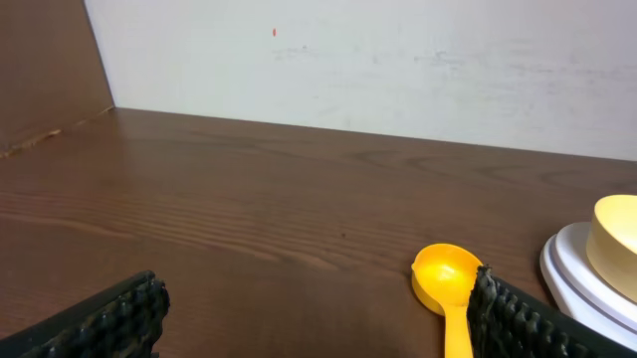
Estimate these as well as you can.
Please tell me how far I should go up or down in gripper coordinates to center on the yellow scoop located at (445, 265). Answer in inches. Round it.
For the arm to point straight at the yellow scoop located at (445, 265), its up/down shift in the end effector's frame is 6 in down.
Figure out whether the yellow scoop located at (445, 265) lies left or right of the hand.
From what I can see, right.
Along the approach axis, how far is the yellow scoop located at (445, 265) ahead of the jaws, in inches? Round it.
The yellow scoop located at (445, 265) is 7 in ahead.
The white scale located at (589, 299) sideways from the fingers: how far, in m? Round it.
Something like 0.22 m to the right.
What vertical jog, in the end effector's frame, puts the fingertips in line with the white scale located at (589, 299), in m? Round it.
For the arm to point straight at the white scale located at (589, 299), its up/down shift in the end effector's frame is 0.14 m down.
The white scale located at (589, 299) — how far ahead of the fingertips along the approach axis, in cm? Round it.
12 cm from the fingertips.
